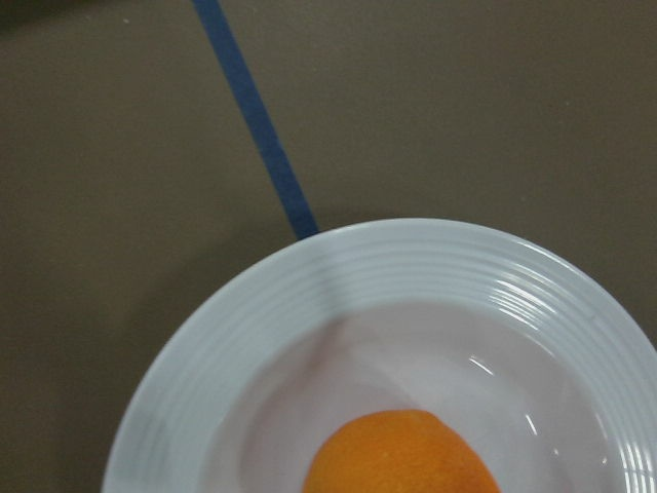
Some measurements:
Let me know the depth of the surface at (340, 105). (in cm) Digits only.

20.9

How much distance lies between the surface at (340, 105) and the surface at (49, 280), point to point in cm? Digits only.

14.0

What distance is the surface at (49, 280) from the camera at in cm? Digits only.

19.1

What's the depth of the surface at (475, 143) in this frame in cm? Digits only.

21.7

